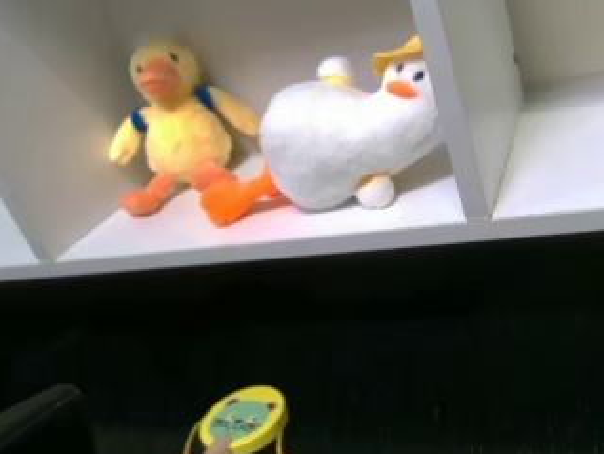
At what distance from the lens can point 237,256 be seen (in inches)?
15.43

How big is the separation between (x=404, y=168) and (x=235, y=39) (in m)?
0.197

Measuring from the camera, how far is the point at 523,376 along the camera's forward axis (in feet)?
1.066

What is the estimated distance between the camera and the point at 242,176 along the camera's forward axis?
48.3 cm

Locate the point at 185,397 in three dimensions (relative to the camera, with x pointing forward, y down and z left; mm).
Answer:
(422, 111, 73)

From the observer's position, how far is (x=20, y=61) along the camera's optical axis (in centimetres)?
46.3

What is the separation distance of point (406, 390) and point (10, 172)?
300 millimetres

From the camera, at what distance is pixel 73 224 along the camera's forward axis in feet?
1.586

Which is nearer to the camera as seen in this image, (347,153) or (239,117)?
(347,153)

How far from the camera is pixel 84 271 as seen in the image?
455 millimetres

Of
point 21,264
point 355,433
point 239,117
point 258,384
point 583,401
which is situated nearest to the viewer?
point 583,401

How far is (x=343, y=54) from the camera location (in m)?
0.472

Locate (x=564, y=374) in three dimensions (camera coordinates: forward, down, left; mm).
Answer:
(313, 78, -138)

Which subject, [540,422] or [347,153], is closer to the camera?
[540,422]

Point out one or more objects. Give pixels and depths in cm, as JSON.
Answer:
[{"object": "yellow rattle drum", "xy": [225, 447], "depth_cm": 34.1}, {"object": "white goose plush", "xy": [345, 140], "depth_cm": 34.9}, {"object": "yellow duck plush", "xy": [172, 121], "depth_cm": 48.5}]

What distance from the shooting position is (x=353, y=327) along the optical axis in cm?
42.0

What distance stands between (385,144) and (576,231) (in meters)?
0.113

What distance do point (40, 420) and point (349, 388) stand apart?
0.963ft
